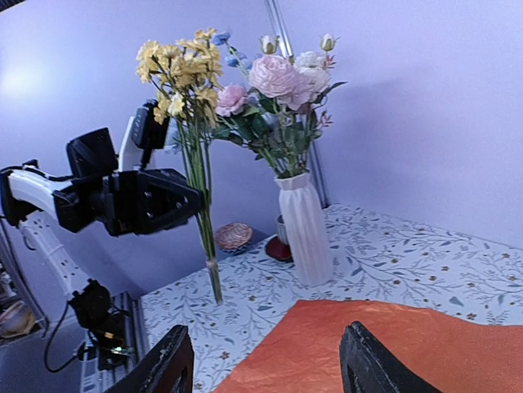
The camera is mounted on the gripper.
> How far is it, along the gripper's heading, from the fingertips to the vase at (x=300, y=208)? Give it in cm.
38.8
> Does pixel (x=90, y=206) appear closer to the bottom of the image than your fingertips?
no
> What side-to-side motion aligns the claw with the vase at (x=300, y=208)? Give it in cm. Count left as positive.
-6.9
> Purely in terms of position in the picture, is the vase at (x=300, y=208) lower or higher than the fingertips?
higher
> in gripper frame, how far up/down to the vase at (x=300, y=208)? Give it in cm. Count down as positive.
15.1
